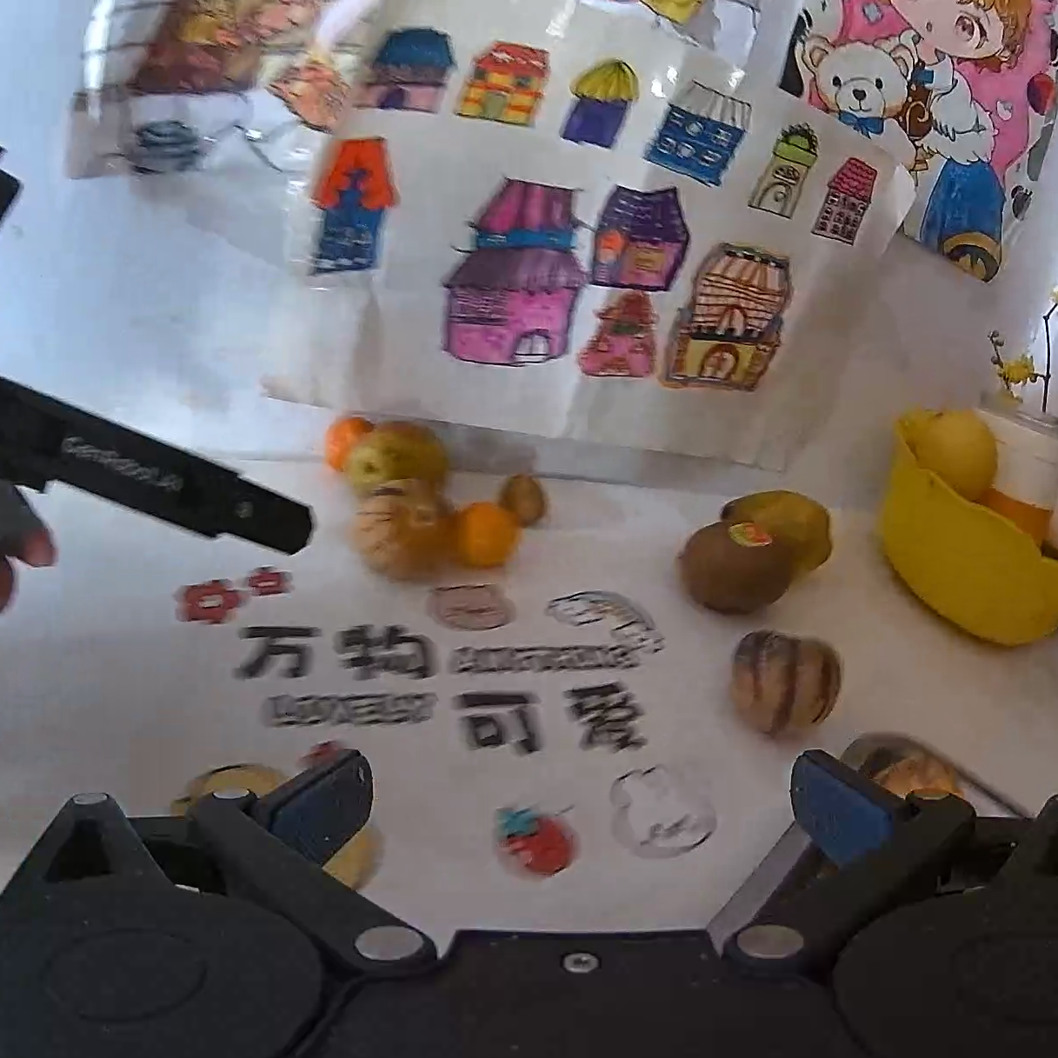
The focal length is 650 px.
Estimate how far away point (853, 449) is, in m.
0.48
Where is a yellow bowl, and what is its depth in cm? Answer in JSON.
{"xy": [972, 567], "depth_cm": 36.3}
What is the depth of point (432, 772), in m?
0.23
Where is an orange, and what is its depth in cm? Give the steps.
Position in the image: (489, 531)
Endpoints: (488, 502), (488, 568)
Size in pixels = 568 - 502 = 66 px
Physical size ≈ 3.3 cm
Depth = focal length * physical size / size in pixels = 650 * 3.3 / 66 = 32.5 cm
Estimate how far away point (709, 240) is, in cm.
34.2
